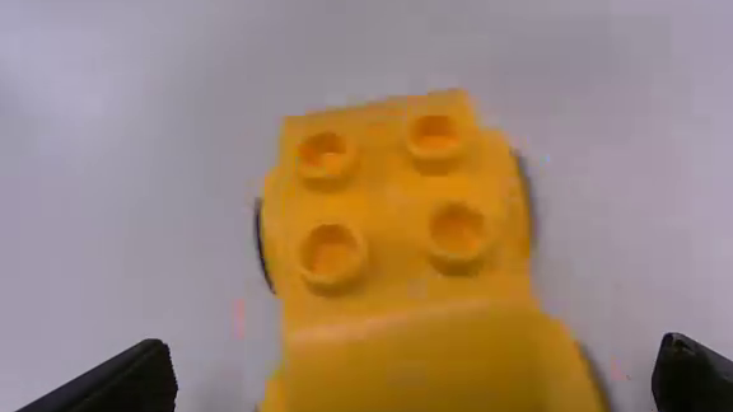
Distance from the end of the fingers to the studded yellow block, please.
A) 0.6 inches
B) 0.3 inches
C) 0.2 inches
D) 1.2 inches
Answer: D
